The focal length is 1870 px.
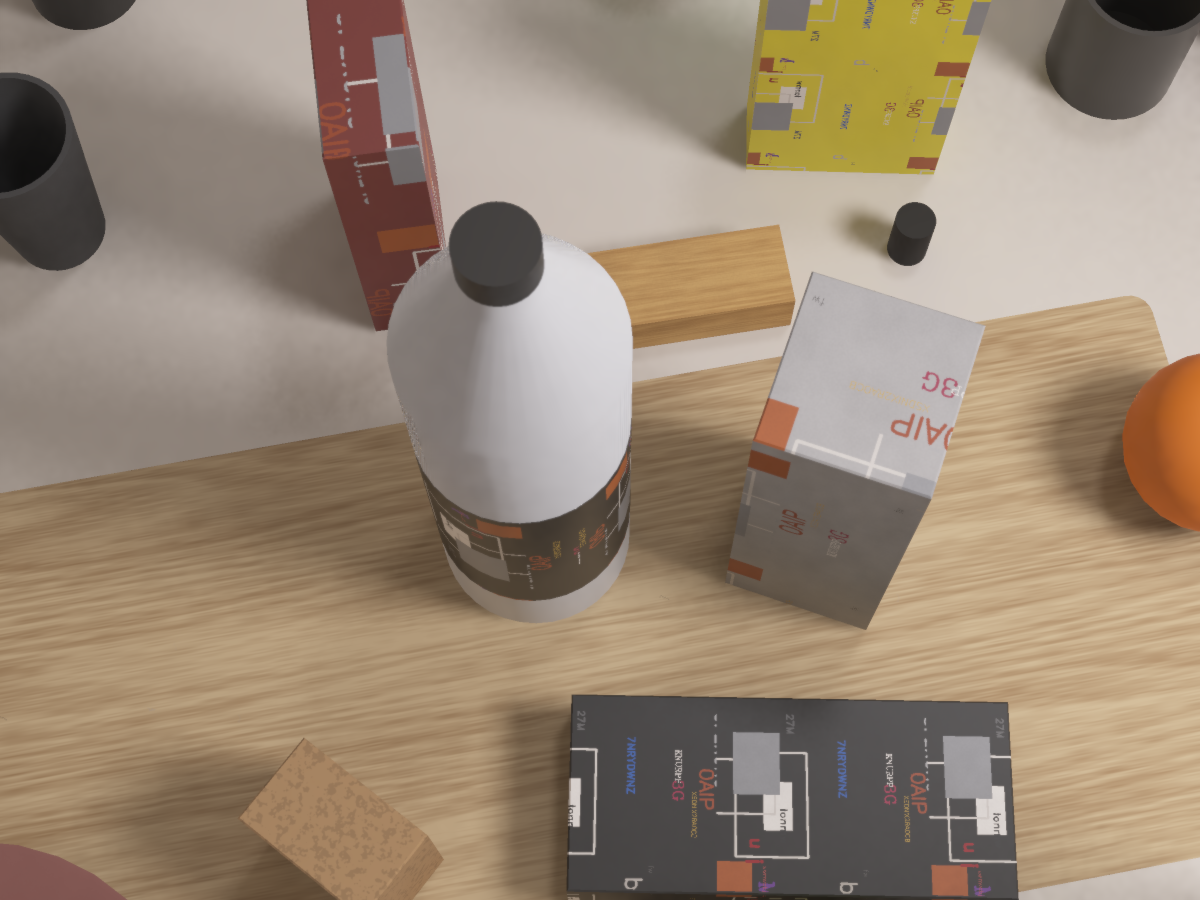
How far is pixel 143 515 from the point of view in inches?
35.11

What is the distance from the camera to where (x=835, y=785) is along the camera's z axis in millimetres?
808

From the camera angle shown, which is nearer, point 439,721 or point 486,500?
point 486,500

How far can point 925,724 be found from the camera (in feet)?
2.679

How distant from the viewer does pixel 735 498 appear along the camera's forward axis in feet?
2.925

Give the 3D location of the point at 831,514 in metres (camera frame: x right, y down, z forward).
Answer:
(0.091, 0.025, 0.738)

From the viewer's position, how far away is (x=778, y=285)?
0.897m

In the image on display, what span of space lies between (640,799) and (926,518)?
0.198m

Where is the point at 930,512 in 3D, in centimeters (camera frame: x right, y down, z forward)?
(15.7, 3.0, 88.8)

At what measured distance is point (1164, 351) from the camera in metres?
0.915

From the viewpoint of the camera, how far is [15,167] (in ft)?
3.016

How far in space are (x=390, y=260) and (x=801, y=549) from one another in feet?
0.754

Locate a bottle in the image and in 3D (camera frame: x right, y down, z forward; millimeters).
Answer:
(519, 412), at (-28, -13, 640)

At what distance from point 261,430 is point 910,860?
366 mm

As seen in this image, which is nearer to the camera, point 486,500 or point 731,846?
point 486,500

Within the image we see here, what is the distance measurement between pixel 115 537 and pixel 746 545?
0.303 m

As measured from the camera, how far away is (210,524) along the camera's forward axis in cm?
89.0
